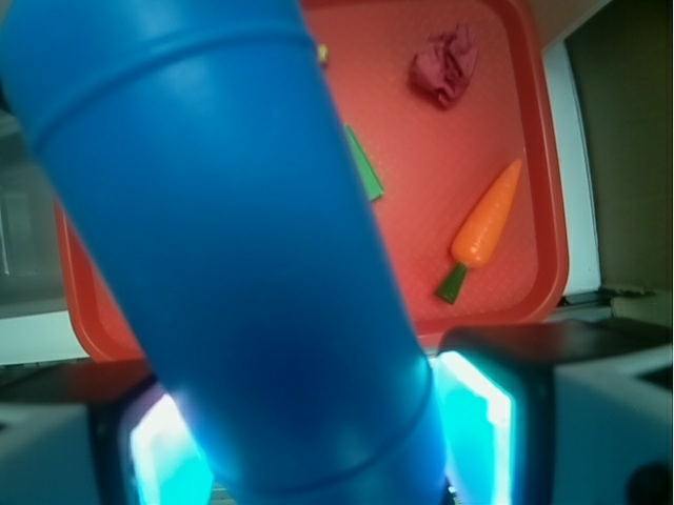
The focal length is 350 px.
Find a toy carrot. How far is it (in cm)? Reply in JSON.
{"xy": [482, 230], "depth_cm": 26.6}
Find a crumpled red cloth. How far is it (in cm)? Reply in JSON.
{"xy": [444, 64], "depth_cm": 25.0}
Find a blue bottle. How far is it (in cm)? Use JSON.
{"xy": [226, 263], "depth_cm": 5.0}
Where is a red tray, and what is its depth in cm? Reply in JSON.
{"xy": [531, 210], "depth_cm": 28.4}
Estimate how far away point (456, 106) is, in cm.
27.9
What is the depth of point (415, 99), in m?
0.279
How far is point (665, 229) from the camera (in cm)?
22.9
